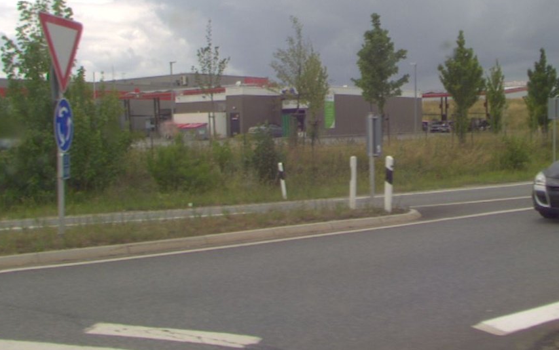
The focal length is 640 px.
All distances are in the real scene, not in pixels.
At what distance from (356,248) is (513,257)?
2.08 m

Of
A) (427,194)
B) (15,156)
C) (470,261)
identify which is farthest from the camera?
(15,156)

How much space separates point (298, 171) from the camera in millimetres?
23867

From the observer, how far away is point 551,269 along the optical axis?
691 cm

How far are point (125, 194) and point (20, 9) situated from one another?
839 cm

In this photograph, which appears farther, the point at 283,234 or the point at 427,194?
the point at 427,194

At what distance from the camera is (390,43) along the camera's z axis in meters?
30.7

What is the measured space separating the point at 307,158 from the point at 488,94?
24784mm

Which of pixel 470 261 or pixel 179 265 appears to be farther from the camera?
pixel 179 265

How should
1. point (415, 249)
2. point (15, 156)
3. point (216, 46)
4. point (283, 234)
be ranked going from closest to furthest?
point (415, 249), point (283, 234), point (15, 156), point (216, 46)

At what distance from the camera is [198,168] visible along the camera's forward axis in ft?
67.3

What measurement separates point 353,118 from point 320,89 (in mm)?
28655

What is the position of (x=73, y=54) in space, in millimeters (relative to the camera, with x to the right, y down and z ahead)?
(-3012, -1712, 9761)

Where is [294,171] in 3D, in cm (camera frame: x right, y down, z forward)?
(58, -13, 2309)

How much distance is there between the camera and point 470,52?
103ft

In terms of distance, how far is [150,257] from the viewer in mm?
8472

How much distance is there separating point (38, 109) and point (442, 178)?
48.3ft

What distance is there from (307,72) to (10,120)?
12.6 metres

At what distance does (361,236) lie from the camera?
9.74m

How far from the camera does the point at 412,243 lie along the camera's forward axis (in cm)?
892

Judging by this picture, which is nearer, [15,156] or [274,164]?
[15,156]

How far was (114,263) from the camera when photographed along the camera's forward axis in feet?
26.8

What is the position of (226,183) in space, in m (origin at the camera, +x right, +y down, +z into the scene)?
(-1.72, 0.26, 21.69)
